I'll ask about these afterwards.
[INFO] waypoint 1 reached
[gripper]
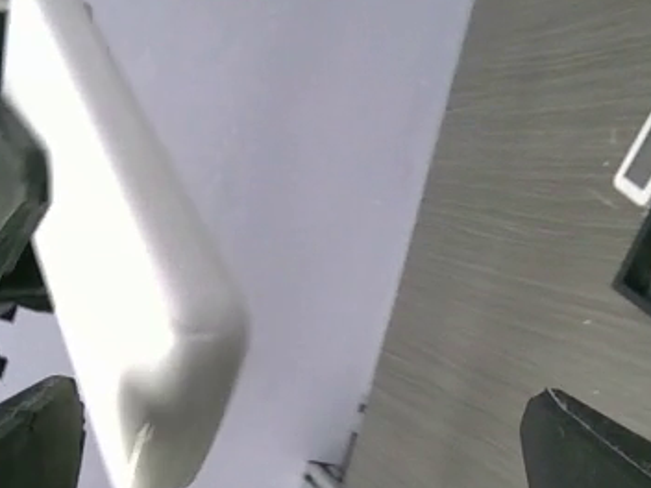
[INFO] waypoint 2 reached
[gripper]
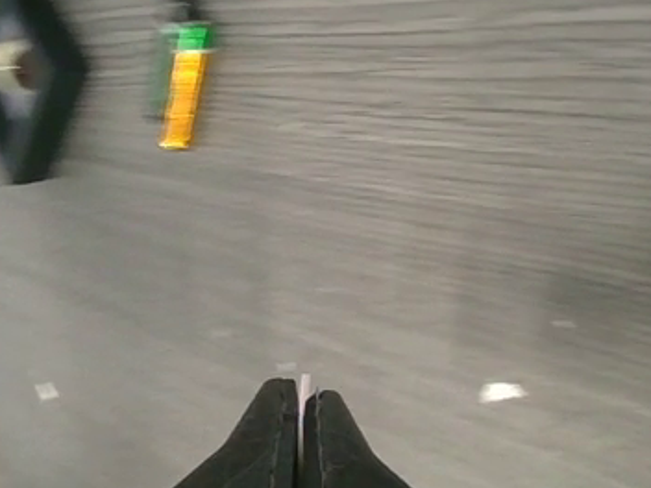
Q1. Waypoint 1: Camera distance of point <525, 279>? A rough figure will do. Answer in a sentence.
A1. It's 56 cm away.

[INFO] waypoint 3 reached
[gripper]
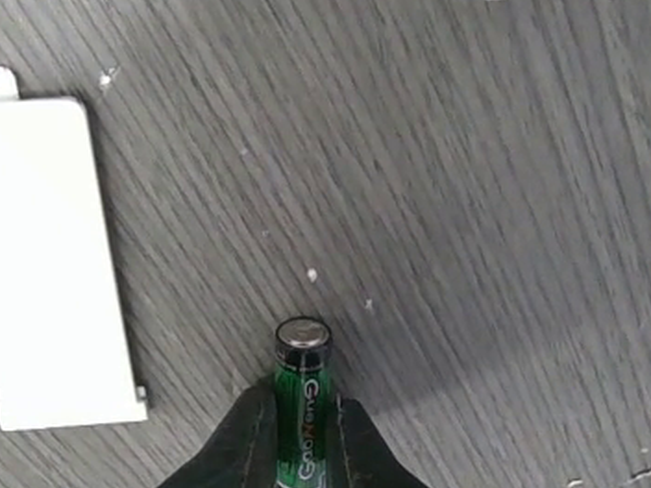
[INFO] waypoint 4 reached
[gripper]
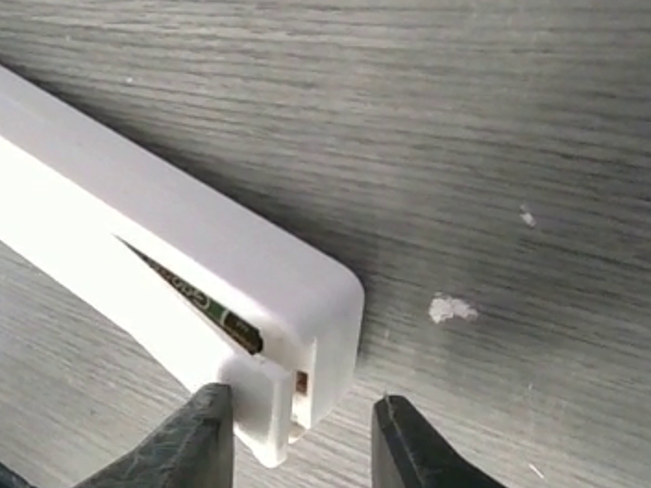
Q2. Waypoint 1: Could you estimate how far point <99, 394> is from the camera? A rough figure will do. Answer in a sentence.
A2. The camera is 16 cm from point <99, 394>.

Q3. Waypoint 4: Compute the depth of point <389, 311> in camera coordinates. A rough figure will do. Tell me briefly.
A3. Roughly 15 cm from the viewpoint.

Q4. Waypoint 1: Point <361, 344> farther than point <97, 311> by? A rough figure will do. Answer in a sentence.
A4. I'd say 68 cm.

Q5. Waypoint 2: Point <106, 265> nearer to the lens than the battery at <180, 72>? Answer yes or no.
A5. no

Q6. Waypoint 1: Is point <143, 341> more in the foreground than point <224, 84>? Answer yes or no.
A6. yes

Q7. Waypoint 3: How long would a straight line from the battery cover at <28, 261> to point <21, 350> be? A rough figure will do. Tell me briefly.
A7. Around 2 cm, point to point.

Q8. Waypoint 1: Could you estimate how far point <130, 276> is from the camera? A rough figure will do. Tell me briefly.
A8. 14 cm.

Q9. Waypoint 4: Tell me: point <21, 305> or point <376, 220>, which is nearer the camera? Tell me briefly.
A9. point <376, 220>

